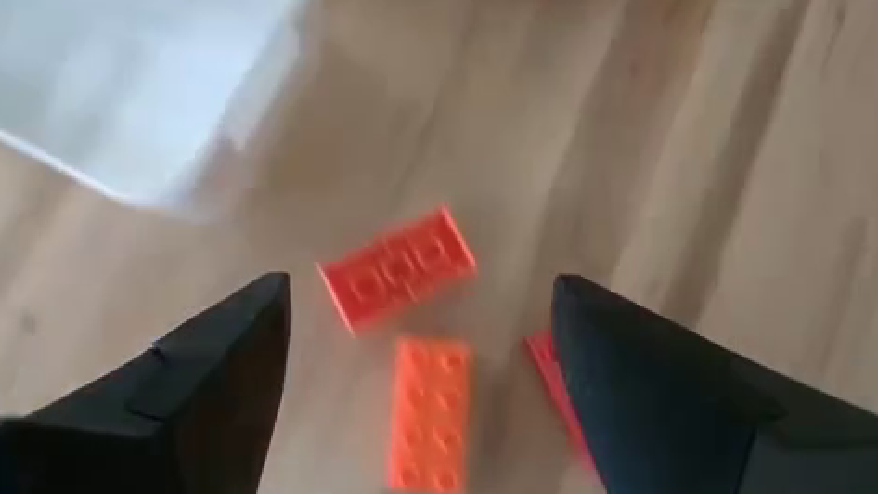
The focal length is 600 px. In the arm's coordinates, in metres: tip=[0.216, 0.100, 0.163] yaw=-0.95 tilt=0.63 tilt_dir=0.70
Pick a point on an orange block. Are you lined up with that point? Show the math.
Orange block: pixel (429, 411)
Spot straight below the gripper: (425, 344)
Gap right in the image ≈ 0.001 m
Gap up in the image ≈ -0.028 m
Image right, in the arm's axes = (cos(yaw), sin(yaw)) = (cos(-0.95), sin(-0.95)) = (0.582, -0.813)
Image up, in the arm's axes = (-sin(yaw), cos(yaw)) = (0.813, 0.582)
Move = gap right × image right + gap up × image up = 0.001 × (0.582, -0.813) + (-0.028) × (0.813, 0.582) = (-0.022, -0.017) m
New position = tip + move = (0.216, 0.100) + (-0.022, -0.017) = (0.194, 0.083) m
Distance to move = √((-0.022)² + (-0.017)²) = 0.028 m
Lined up (within 0.02 m)? 0.028 ≥ 0.02, so no
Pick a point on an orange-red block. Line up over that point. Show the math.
Orange-red block: pixel (396, 268)
Spot straight below the gripper: (425, 344)
Gap right in the image ≈ -0.013 m
Gap up in the image ≈ 0.034 m
Image right, in the arm's axes = (cos(yaw), sin(yaw)) = (cos(-0.95), sin(-0.95)) = (0.582, -0.813)
Image up, in the arm's axes = (-sin(yaw), cos(yaw)) = (0.813, 0.582)
Move = gap right × image right + gap up × image up = -0.013 × (0.582, -0.813) + 0.034 × (0.813, 0.582) = (0.020, 0.030) m
New position = tip + move = (0.216, 0.100) + (0.020, 0.030) = (0.236, 0.130) m
Distance to move = √(0.020² + 0.030²) = 0.036 m
Lined up already (within 0.02 m)? 0.036 ≥ 0.02, so no
